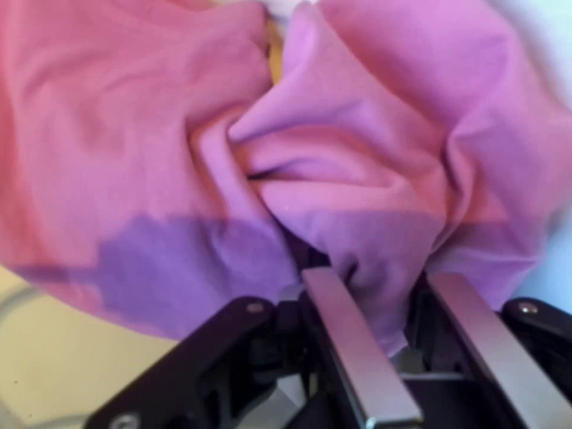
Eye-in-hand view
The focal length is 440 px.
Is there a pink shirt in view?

yes

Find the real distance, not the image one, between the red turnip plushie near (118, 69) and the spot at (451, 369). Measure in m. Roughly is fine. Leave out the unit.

no red turnip plushie in this image

